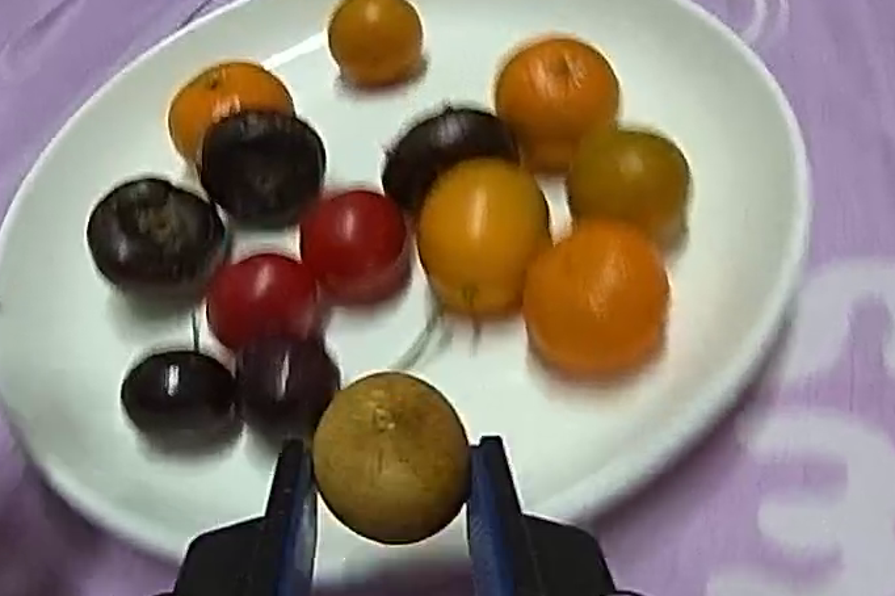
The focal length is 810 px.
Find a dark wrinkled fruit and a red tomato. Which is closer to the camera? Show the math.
Dark wrinkled fruit: pixel (259, 164), depth ≈ 24.8 cm
Red tomato: pixel (353, 235), depth ≈ 22.3 cm
Compare the depths: 22.3 < 24.8
Answer: red tomato
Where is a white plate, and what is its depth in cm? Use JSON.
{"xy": [62, 335], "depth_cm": 24.0}
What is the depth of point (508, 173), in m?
0.22
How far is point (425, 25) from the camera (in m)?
0.32
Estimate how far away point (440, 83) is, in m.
0.30
